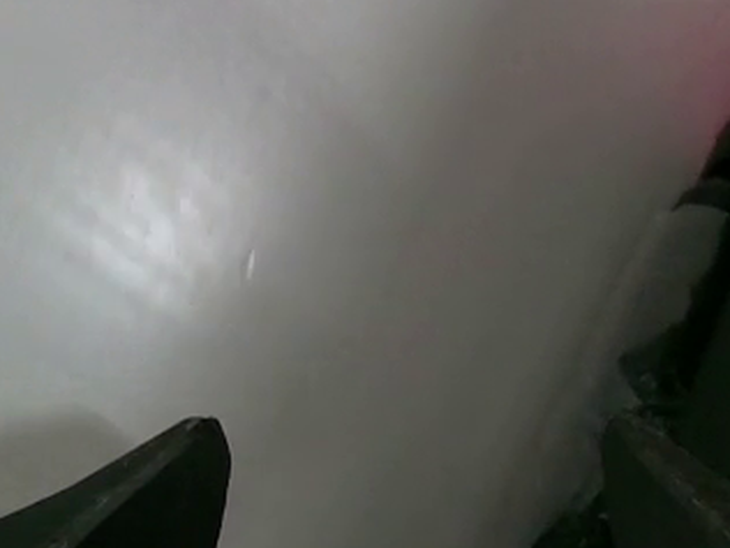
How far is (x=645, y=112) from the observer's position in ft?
0.800

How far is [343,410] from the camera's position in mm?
192

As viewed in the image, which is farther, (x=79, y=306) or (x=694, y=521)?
(x=79, y=306)

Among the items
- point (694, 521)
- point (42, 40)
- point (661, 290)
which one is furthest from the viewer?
point (661, 290)

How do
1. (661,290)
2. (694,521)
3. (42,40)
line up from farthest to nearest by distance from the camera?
(661,290)
(42,40)
(694,521)

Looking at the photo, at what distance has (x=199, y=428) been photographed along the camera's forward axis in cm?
14.0

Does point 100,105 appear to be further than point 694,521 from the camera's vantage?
Yes

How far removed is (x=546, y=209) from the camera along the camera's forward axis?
0.224 m

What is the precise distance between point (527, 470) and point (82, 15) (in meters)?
0.136

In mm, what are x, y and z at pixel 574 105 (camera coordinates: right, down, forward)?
(53, -43, 229)

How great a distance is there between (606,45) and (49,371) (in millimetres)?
159

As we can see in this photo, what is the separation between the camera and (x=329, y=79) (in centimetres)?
19.2

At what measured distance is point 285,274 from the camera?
0.608 ft

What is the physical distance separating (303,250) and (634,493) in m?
0.090

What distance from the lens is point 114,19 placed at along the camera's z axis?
16.9 centimetres

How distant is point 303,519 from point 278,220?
0.061 meters

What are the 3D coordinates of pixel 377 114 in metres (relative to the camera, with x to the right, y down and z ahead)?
(0.003, -0.034, 0.198)

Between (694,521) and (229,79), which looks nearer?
(694,521)

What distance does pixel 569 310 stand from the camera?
0.744 feet

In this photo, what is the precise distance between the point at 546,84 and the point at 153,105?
0.327 feet

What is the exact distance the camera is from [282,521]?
0.184 m

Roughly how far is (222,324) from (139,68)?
5.0 centimetres

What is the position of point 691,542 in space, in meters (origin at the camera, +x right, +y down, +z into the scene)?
(0.035, 0.029, 0.093)
